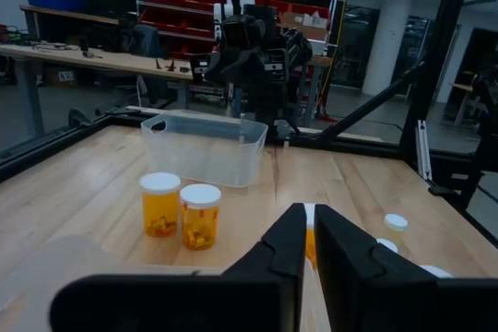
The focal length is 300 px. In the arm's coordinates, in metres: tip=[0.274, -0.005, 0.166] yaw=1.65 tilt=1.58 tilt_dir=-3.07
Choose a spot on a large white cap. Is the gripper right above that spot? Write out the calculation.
Large white cap: pixel (394, 220)
Where the gripper would land: below the image
Offset right in the image ≈ 0.136 m
Offset up in the image ≈ 0.221 m
Image right, in the arm's axes = (cos(yaw), sin(yaw)) = (cos(1.65), sin(1.65)) = (-0.079, 0.997)
Image up, in the arm's axes = (-sin(yaw), cos(yaw)) = (-0.997, -0.079)
Move = offset right × image right + offset up × image up = 0.136 × (-0.079, 0.997) + 0.221 × (-0.997, -0.079) = (-0.231, 0.118) m
Goal = tip + move = (0.274, -0.005) + (-0.231, 0.118) = (0.043, 0.113) m
Length of the move = √((-0.231)² + 0.118²) = 0.259 m
Lined up (within 0.02 m)? 0.259 ≥ 0.02, so no
